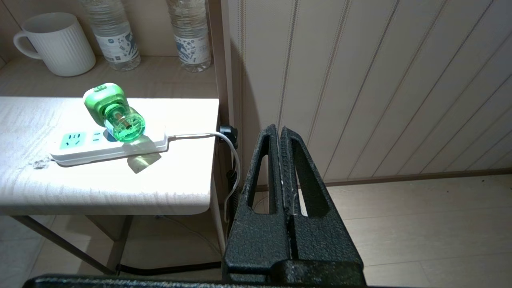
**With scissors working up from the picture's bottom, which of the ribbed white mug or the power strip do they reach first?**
the power strip

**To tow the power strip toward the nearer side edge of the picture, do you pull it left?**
yes

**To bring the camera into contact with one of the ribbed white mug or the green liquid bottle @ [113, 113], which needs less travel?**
the green liquid bottle

